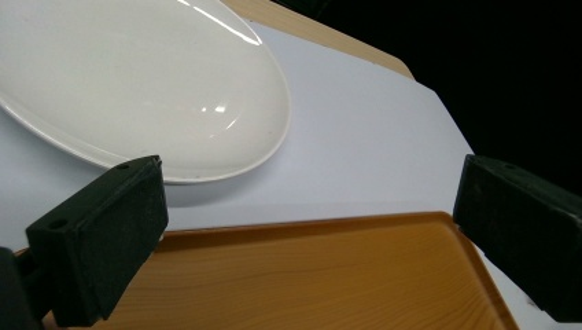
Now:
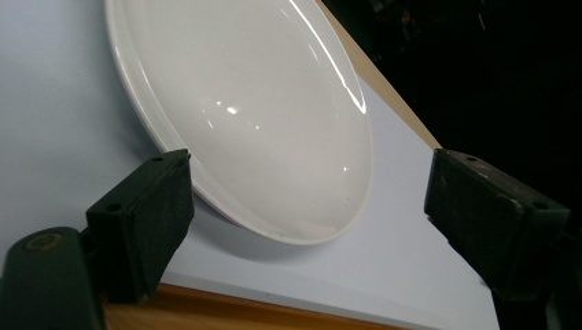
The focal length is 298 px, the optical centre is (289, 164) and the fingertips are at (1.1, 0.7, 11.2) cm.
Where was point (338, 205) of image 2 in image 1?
[260, 139]
